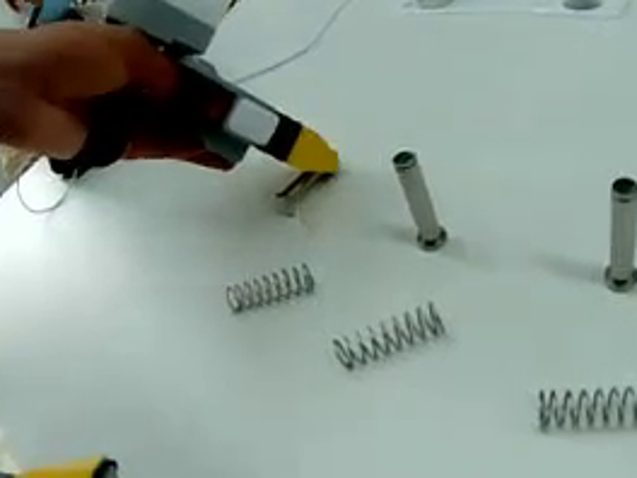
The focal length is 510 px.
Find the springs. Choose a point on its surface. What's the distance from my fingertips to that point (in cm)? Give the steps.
Where the fingertips would meet: at (401, 458), depth ≈ 12.5 cm
Springs: at (389, 334), depth ≈ 24.2 cm
Ahead = object depth - fingertip depth = 24.2 - 12.5 = 11.7 cm
Right of the fingertips ≈ -0.2 cm
Down from the fingertips ≈ -1.0 cm
Distance = sqrt(ahead^2 + right^2 + down^2) = sqrt(11.7^2 + (-0.2)^2 + (-1.0)^2) = 11.7 cm
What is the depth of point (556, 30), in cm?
41.8
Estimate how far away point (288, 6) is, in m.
0.738
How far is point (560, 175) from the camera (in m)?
0.284
